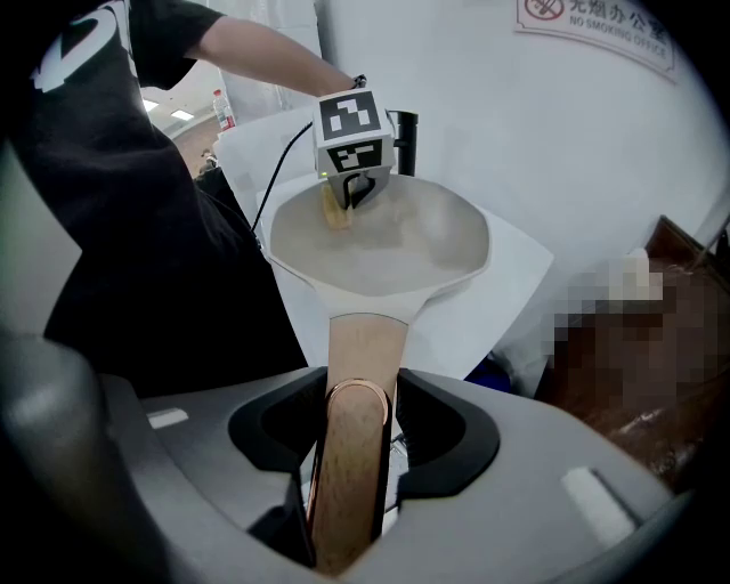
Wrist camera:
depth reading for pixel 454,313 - 8 inches
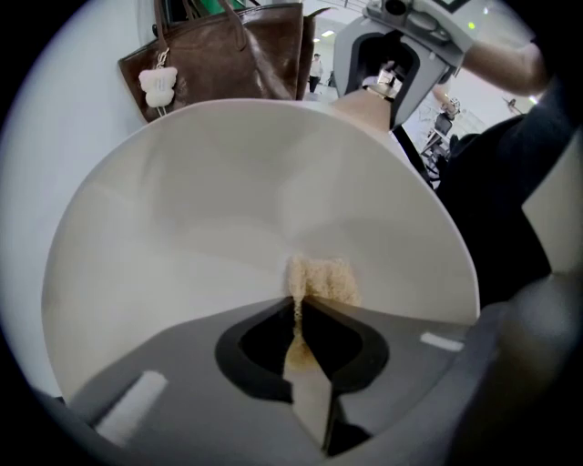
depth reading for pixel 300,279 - 5 inches
